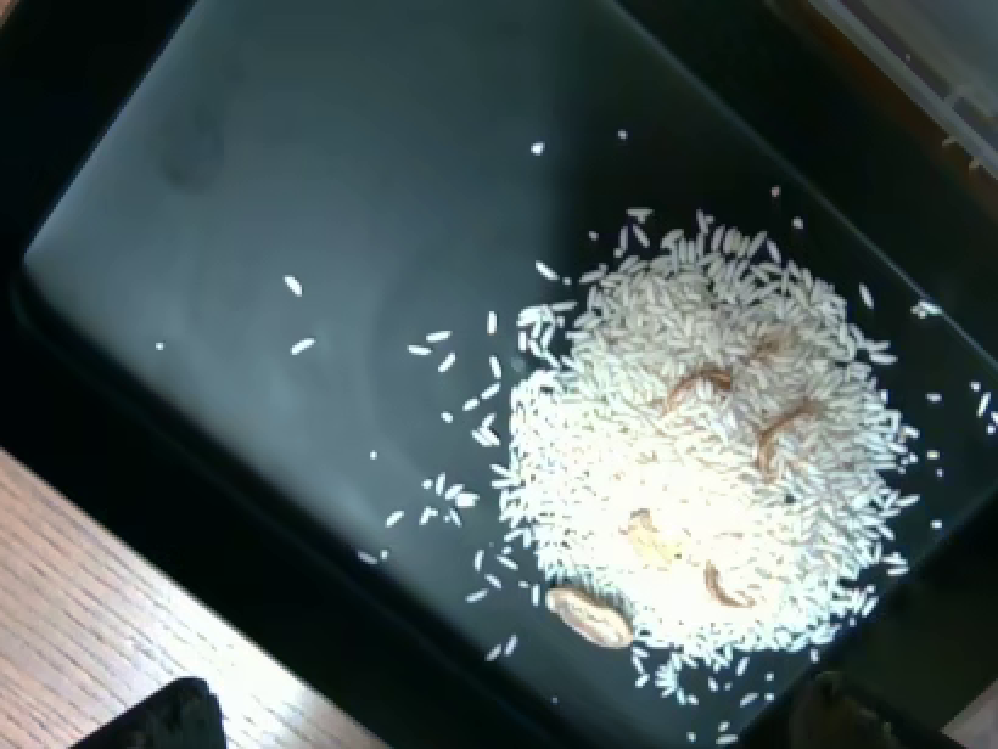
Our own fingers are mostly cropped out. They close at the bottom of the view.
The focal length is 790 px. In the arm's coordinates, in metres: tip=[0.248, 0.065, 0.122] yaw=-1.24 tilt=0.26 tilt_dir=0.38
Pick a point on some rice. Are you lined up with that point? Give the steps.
Rice: pixel (704, 446)
Spot straight below the gripper: (505, 470)
Gap right in the image ≈ 0.054 m
Gap up in the image ≈ 0.009 m
Image right, in the arm's axes = (cos(yaw), sin(yaw)) = (cos(-1.24), sin(-1.24)) = (0.325, -0.946)
Image up, in the arm's axes = (-sin(yaw), cos(yaw)) = (0.946, 0.325)
Move = gap right * image right + gap up * image up = 0.054 * (0.325, -0.946) + 0.009 * (0.946, 0.325) = (0.026, -0.048) m
Goal = tip + move = (0.248, 0.065) + (0.026, -0.048) = (0.274, 0.017) m
Distance to move = sqrt(0.026^2 + (-0.048)^2) = 0.055 m
Lined up (within 0.02 m)? 0.055 >= 0.02, so no
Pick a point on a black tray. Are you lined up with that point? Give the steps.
Black tray: pixel (315, 156)
Spot straight below the gripper: (505, 470)
Gap right in the image ≈ -0.050 m
Gap up in the image ≈ 0.084 m
Image right, in the arm's axes = (cos(yaw), sin(yaw)) = (cos(-1.24), sin(-1.24)) = (0.325, -0.946)
Image up, in the arm's axes = (-sin(yaw), cos(yaw)) = (0.946, 0.325)
Move = gap right * image right + gap up * image up = -0.050 * (0.325, -0.946) + 0.084 * (0.946, 0.325) = (0.063, 0.075) m
Goal = tip + move = (0.248, 0.065) + (0.063, 0.075) = (0.311, 0.140) m
Distance to move = sqrt(0.063^2 + 0.075^2) = 0.098 m
Lined up (within 0.02 m)? 0.098 >= 0.02, so no
